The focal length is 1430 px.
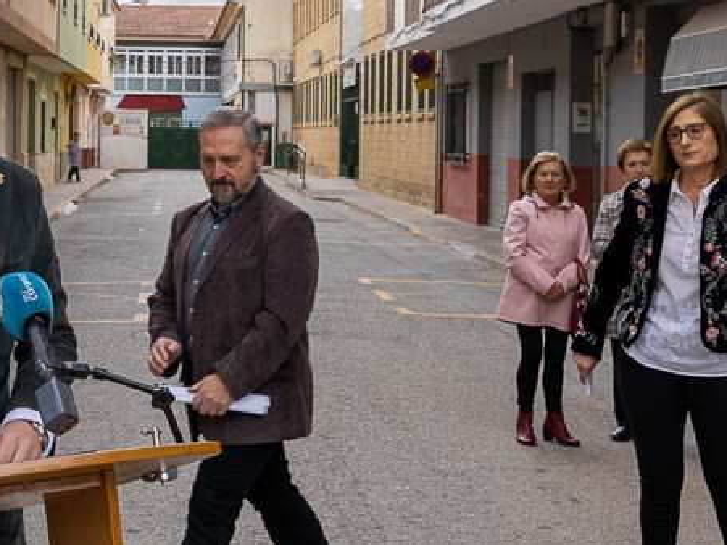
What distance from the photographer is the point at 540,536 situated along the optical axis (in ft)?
21.1

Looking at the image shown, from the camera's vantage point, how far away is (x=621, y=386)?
5.28 meters

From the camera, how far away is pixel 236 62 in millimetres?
75689

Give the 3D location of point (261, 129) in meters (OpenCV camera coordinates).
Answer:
(-0.33, -0.47, 4.66)

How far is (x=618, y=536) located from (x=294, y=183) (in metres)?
40.7

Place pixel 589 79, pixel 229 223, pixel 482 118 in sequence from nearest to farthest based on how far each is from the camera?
pixel 229 223 < pixel 589 79 < pixel 482 118

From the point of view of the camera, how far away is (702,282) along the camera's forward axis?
4.87 meters

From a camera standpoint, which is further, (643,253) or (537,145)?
(537,145)

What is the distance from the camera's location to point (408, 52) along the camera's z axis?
32462 mm

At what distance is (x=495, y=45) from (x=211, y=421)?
70.3 ft

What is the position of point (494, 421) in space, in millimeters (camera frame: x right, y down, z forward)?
(789, 903, 9035)

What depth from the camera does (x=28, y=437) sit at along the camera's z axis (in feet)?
8.21

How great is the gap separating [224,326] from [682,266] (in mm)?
1554

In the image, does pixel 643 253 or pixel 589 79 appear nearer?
pixel 643 253

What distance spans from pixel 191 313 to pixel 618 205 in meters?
2.15

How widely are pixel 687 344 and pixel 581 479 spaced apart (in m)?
2.82

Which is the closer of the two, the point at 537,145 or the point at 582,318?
the point at 582,318

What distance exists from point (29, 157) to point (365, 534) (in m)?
30.3

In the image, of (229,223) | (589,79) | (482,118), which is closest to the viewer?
(229,223)

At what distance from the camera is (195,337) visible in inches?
183

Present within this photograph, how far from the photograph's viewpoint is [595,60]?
19.6 meters

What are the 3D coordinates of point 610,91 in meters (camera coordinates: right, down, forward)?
(3.23, -2.40, 18.99)

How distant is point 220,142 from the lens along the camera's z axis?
4.57m
